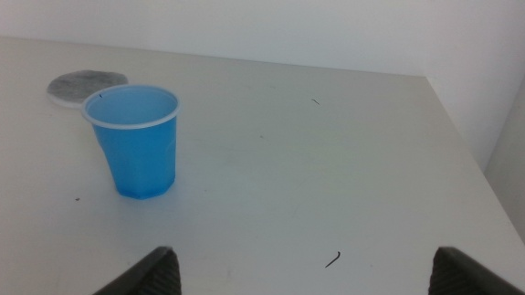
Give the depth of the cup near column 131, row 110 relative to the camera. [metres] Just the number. 0.345
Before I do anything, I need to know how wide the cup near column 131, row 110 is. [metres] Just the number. 0.057
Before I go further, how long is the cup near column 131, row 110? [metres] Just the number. 0.093
